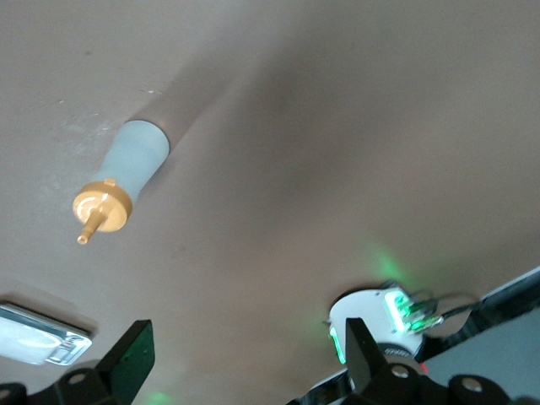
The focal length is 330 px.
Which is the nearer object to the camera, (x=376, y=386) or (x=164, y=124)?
(x=376, y=386)

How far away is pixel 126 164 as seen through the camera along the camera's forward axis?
370 millimetres

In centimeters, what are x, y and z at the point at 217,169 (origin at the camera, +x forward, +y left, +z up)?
(48.6, 8.1, 5.1)

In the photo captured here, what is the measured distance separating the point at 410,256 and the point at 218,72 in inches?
18.30

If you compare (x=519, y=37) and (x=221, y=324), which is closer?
(x=519, y=37)

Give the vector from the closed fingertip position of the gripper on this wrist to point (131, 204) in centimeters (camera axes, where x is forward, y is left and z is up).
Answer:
(18.1, 13.8, 5.9)

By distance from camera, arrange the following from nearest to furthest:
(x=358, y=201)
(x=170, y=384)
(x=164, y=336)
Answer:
1. (x=358, y=201)
2. (x=164, y=336)
3. (x=170, y=384)

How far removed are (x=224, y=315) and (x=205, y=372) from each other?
0.844ft

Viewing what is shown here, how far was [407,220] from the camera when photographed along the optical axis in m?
0.555

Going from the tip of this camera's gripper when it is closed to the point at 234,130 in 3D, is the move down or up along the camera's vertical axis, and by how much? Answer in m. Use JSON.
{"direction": "up", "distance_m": 0.161}

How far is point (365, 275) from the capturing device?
2.086ft

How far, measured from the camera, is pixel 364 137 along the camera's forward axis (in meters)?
0.460

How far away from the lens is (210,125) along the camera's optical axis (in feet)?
1.459

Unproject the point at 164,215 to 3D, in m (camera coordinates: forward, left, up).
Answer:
(0.537, 0.177, -0.019)

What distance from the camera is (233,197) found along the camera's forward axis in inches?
20.37

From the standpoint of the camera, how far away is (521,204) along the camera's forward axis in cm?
53.9

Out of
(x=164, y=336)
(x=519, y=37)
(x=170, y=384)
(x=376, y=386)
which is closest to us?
(x=376, y=386)

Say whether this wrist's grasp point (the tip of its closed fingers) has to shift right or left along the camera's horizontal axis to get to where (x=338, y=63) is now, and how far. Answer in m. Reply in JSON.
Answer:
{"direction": "right", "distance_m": 0.093}

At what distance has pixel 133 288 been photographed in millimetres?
644

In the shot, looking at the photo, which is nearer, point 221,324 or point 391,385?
point 391,385

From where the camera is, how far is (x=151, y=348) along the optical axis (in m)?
0.148

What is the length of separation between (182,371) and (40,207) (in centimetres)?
55.6

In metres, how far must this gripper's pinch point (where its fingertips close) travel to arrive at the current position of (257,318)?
0.580

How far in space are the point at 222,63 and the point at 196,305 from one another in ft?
1.597

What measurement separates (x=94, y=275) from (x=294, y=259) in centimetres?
38.2

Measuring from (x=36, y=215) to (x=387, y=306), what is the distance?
2.115 feet

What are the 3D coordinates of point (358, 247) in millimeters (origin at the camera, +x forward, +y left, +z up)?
(589, -156, -79)
